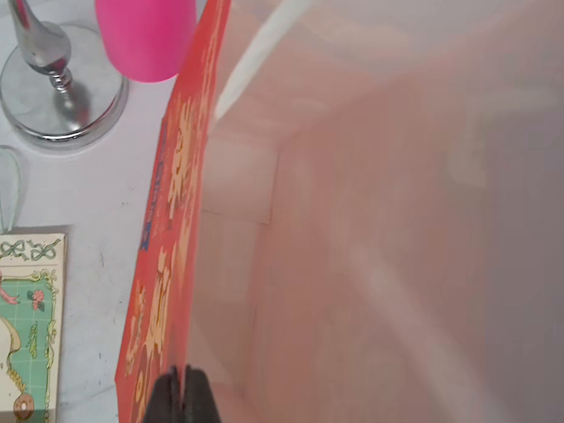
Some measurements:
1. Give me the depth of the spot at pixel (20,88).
About 0.394 m.
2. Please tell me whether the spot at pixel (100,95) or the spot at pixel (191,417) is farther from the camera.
The spot at pixel (100,95).
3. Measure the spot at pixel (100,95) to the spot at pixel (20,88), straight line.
About 0.093 m.
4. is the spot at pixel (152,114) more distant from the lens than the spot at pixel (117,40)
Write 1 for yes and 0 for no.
1
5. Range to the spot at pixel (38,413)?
About 0.352 m.
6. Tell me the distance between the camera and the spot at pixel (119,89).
About 0.422 m.
